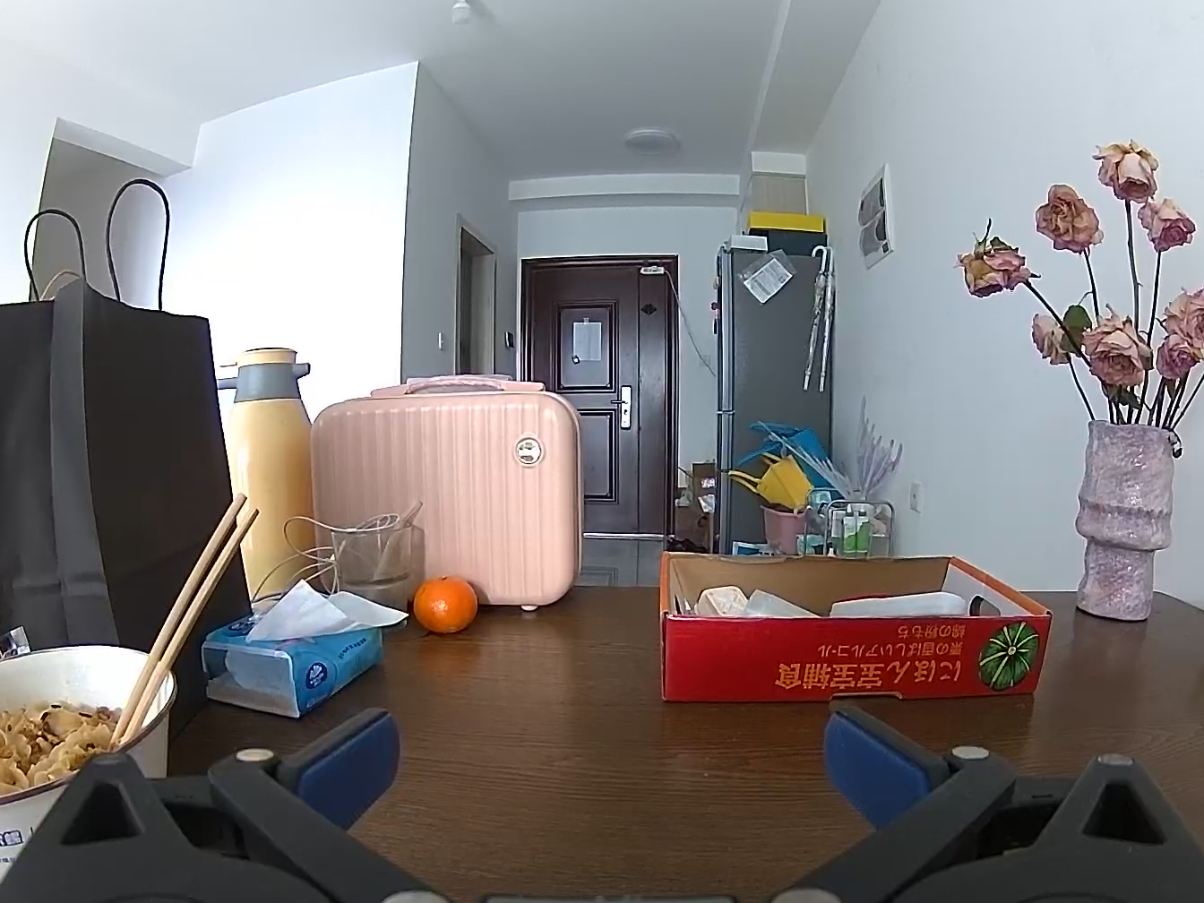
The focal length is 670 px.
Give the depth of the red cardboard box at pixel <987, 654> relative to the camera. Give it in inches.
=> The estimated depth of the red cardboard box at pixel <987, 654> from the camera is 18.9 in.
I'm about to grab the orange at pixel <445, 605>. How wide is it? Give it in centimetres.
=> In reality, the orange at pixel <445, 605> is 6.6 cm wide.
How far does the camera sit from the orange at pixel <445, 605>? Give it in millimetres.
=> From where the picture was taken, the orange at pixel <445, 605> is about 651 mm away.
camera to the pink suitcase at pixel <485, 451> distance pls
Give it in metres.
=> The estimated depth of the pink suitcase at pixel <485, 451> from the camera is 0.695 m.
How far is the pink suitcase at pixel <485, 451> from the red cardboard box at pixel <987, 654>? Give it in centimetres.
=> As the crow flies, the pink suitcase at pixel <485, 451> to the red cardboard box at pixel <987, 654> is 52.4 cm.
